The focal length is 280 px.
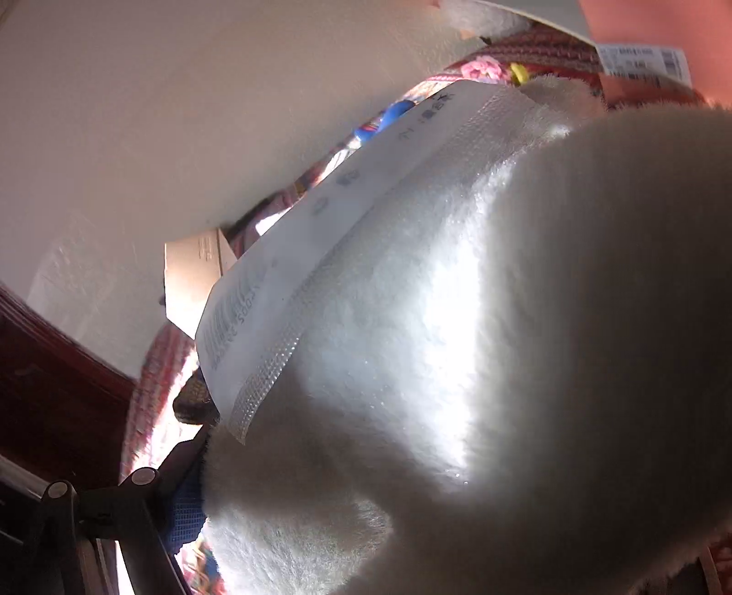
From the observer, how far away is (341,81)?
50.2cm

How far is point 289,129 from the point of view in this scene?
21.17 inches

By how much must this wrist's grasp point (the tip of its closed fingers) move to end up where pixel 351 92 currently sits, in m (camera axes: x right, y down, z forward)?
(-0.021, -0.517, 0.393)

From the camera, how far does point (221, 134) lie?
1.613 feet

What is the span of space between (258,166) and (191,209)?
185 millimetres

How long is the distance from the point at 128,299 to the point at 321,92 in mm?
719

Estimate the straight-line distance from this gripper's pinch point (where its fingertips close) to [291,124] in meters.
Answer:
0.61

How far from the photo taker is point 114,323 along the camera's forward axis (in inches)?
24.81

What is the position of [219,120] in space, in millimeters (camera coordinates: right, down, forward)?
(-300, -397, 472)

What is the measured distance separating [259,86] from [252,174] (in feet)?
0.68

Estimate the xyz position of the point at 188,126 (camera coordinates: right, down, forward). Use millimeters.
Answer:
(-368, -385, 451)

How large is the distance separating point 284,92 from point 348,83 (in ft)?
0.47

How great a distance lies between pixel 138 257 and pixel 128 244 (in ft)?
0.15

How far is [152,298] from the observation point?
0.64 m

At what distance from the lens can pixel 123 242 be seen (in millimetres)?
531

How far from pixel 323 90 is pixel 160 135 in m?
0.37

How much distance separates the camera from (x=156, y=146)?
445mm

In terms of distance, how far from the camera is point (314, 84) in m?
0.49

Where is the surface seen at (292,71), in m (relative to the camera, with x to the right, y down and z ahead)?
(-0.146, -0.502, 0.457)

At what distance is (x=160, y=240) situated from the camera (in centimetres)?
57.1
